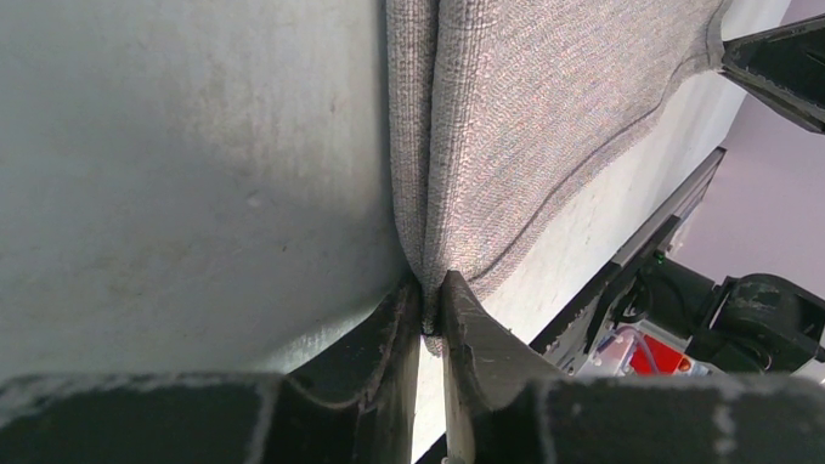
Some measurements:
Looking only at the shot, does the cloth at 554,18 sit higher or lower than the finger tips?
Higher.

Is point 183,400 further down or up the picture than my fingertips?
Down.

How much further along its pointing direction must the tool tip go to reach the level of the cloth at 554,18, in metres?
0.051 metres.

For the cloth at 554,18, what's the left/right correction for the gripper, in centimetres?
Right by 3.6 centimetres.

